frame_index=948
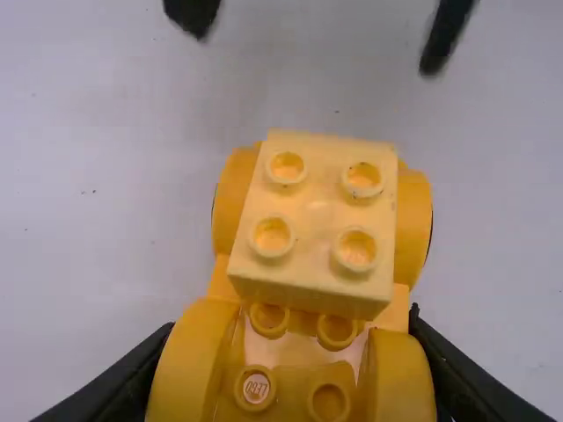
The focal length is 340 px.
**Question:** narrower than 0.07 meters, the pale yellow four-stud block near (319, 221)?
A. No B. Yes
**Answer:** B

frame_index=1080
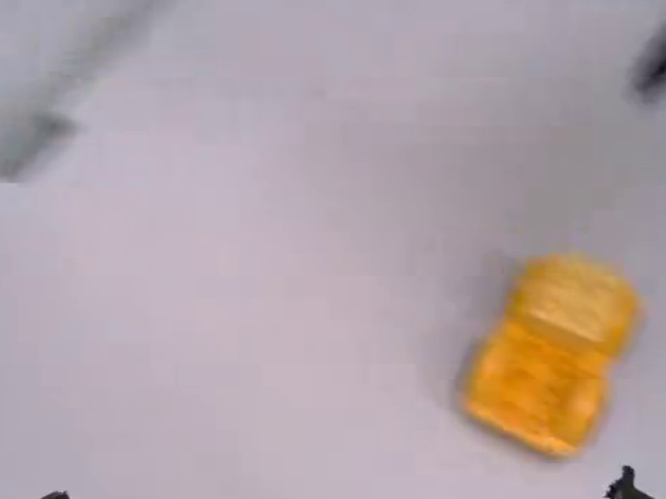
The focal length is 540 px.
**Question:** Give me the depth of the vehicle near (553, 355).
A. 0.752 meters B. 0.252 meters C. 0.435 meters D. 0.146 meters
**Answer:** B

